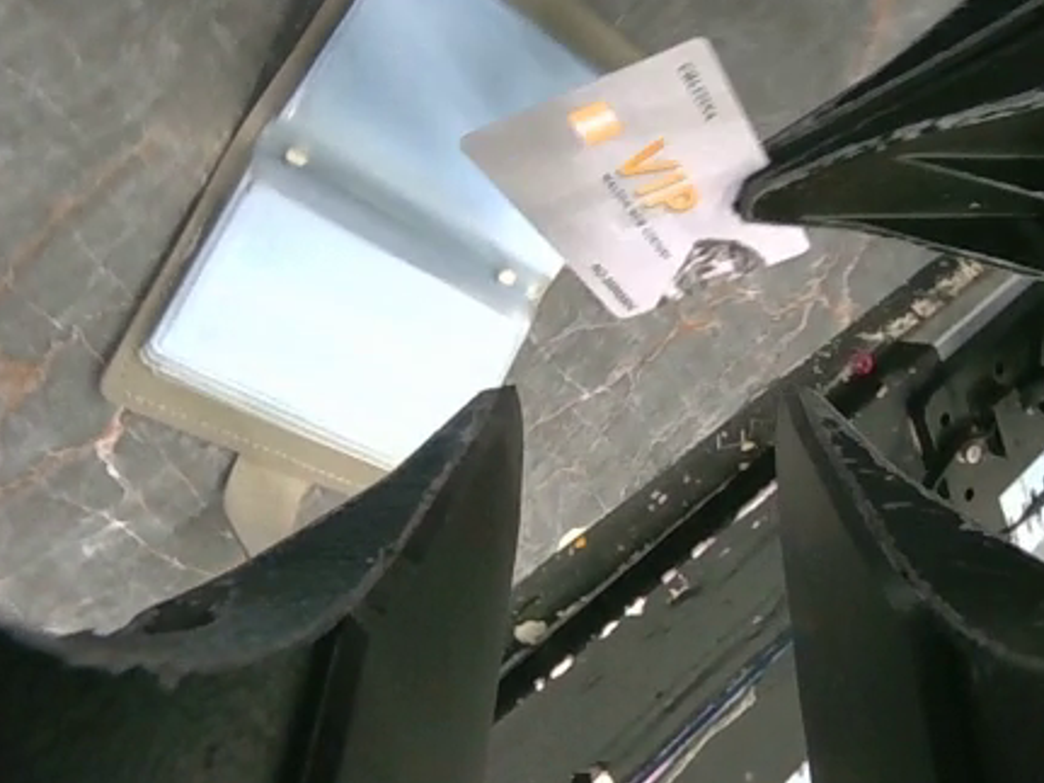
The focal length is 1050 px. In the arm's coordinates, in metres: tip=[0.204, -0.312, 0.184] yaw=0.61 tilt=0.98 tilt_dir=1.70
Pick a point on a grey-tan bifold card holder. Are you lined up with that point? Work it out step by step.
Grey-tan bifold card holder: at (354, 275)
Where the gripper would land, going straight down: (309, 321)
Error right in the image ≈ 0.012 m
Error up in the image ≈ 0.012 m
Image right, in the arm's axes = (cos(yaw), sin(yaw)) = (cos(0.61), sin(0.61)) = (0.820, 0.573)
Image up, in the arm's axes = (-sin(yaw), cos(yaw)) = (-0.573, 0.820)
Move = error right × image right + error up × image up = 0.012 × (0.820, 0.573) + 0.012 × (-0.573, 0.820) = (0.003, 0.017) m
Target = tip + move = (0.204, -0.312) + (0.003, 0.017) = (0.207, -0.295) m
Distance to move = √(0.003² + 0.017²) = 0.017 m
Lined up (within 0.02 m)? 0.017 < 0.02, so yes
